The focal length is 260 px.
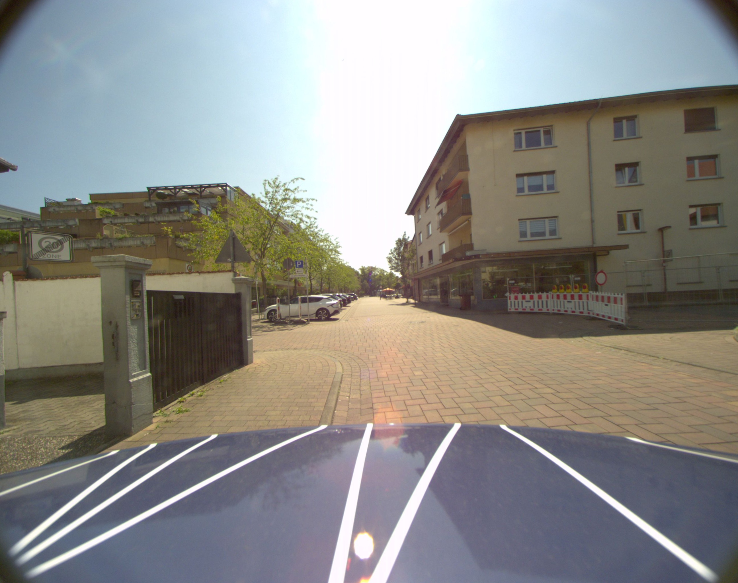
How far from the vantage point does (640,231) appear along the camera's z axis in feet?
51.0

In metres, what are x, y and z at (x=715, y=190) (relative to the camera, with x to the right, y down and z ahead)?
(20.07, -6.05, 15.06)

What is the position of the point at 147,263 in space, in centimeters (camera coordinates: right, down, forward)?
(-1457, -203, 1691)

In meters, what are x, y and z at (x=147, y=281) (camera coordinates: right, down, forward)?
(-14.61, -0.86, 17.01)

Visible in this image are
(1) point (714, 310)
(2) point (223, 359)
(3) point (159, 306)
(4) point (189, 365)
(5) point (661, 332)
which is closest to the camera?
(3) point (159, 306)

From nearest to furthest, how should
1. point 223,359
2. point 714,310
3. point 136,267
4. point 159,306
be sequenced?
point 159,306
point 223,359
point 714,310
point 136,267

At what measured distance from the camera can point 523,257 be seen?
582 inches

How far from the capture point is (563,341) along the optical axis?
7321 millimetres

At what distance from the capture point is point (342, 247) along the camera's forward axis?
116 feet

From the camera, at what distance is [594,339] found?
7.19m

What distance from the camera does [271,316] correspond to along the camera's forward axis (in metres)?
15.4

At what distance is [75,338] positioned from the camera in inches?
206

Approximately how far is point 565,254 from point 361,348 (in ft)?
44.9

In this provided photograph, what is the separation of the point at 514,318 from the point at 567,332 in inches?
156

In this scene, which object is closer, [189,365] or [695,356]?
[189,365]

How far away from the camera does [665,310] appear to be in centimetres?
1235

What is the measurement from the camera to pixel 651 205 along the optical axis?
15.3 m

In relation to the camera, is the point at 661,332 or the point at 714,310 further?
the point at 714,310

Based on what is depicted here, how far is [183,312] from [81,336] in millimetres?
3587

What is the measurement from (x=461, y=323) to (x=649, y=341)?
5516 mm

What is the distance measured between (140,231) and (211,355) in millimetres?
22939

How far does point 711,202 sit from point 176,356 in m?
26.1

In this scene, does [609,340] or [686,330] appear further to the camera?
[686,330]
